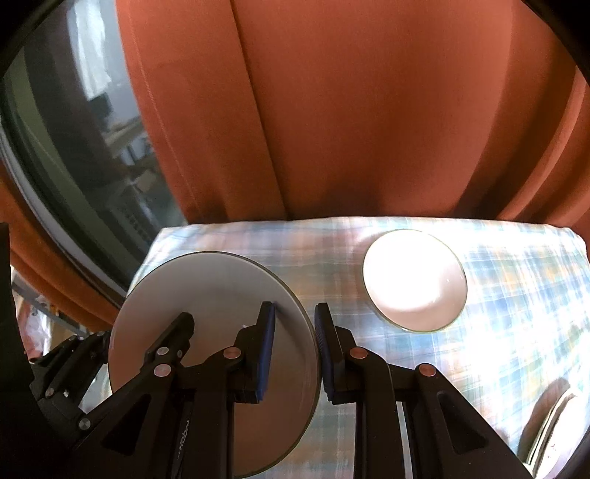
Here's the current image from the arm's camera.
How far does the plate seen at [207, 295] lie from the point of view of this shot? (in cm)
13.1
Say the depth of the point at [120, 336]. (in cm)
10.6
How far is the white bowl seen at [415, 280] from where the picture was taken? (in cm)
26.4
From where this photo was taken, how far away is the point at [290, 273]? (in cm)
29.8
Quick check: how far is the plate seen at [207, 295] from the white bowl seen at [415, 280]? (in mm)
250
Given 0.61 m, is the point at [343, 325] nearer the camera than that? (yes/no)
yes
